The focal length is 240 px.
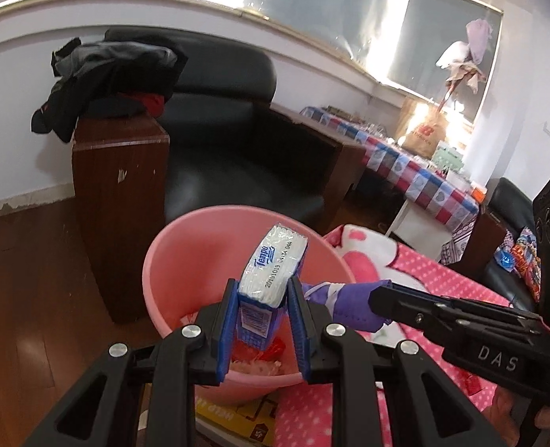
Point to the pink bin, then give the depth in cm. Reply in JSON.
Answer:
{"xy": [186, 256], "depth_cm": 28.8}

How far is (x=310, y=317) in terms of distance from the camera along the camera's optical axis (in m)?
0.09

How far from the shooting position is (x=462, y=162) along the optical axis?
121.8 centimetres

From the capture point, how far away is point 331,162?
78.1cm

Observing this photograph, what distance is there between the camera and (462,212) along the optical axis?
3.362ft

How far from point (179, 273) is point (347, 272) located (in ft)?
0.67

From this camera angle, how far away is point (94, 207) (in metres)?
0.36

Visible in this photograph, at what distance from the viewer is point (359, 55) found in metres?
1.53

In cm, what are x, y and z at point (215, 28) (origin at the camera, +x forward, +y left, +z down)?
(83.3, 26.2, -89.7)

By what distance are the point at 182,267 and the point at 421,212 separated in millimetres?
1374

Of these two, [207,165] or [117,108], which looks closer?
[117,108]

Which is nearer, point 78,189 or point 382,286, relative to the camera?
point 382,286

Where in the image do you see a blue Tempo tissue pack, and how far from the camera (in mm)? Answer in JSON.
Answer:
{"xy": [272, 268], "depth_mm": 130}

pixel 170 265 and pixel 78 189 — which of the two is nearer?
pixel 170 265

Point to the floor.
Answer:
(8,292)

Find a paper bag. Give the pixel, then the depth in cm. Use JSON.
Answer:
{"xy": [422, 135], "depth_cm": 139.0}

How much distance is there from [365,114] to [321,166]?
5.653 feet

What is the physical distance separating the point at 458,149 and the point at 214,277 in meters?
1.95

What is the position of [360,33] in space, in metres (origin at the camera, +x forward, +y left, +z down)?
(1.387, -0.684, -1.465)

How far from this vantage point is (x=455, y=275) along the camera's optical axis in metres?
0.39

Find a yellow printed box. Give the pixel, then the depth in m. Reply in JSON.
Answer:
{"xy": [242, 417], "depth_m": 0.293}

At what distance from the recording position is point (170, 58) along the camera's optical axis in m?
0.46
